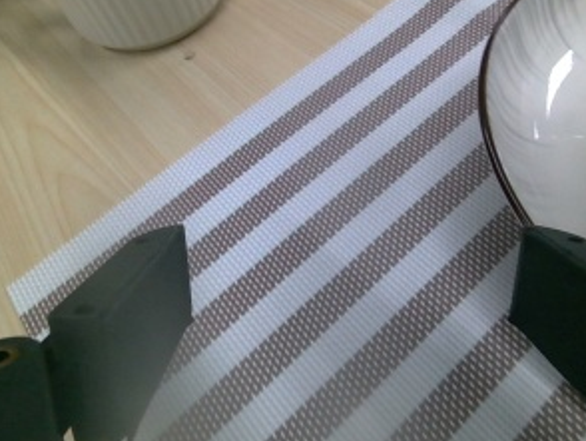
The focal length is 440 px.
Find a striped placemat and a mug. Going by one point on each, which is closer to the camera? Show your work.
Striped placemat: pixel (355, 358), depth ~ 13.2 cm
Mug: pixel (128, 16), depth ~ 19.6 cm
Depths: 13.2 < 19.6
Closer: striped placemat
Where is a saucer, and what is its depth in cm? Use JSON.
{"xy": [585, 190], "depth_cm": 13.9}
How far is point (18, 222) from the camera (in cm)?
17.6
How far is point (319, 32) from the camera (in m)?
0.206
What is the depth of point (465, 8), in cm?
19.9
